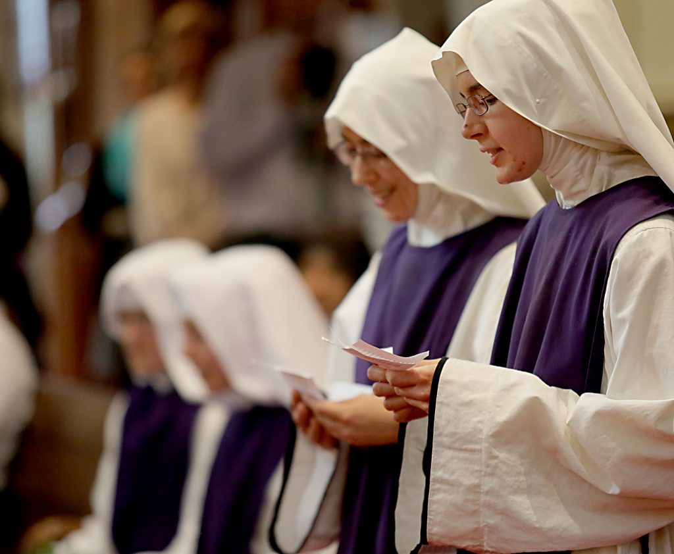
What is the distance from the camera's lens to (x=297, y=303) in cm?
876

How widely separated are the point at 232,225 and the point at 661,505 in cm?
947

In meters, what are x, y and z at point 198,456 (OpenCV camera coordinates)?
(-0.57, 0.74, 9.02)

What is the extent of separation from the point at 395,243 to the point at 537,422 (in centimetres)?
215

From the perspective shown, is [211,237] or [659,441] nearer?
[659,441]

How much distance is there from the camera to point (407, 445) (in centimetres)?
502

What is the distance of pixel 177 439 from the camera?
920 centimetres

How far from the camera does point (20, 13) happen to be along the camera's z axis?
1819 cm

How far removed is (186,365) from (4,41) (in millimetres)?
8957

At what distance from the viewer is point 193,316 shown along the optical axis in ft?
28.8

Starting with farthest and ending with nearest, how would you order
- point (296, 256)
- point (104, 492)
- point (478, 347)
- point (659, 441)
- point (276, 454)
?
point (296, 256)
point (104, 492)
point (276, 454)
point (478, 347)
point (659, 441)

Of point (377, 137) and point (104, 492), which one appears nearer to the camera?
point (377, 137)

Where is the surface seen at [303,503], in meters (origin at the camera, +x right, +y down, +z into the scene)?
(-0.09, 0.62, 6.04)

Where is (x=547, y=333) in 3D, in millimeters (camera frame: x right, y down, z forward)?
(427, 114, 4457)

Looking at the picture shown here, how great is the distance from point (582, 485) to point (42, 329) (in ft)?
34.8

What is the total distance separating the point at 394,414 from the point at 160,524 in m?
4.43

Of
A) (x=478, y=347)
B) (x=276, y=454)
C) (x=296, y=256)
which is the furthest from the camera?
(x=296, y=256)

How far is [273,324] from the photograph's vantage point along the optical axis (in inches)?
336

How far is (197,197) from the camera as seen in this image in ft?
47.3

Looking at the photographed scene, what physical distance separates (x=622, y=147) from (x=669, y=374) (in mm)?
621

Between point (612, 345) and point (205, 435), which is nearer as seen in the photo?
point (612, 345)

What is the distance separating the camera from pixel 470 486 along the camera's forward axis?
4375mm

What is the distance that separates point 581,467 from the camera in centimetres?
421
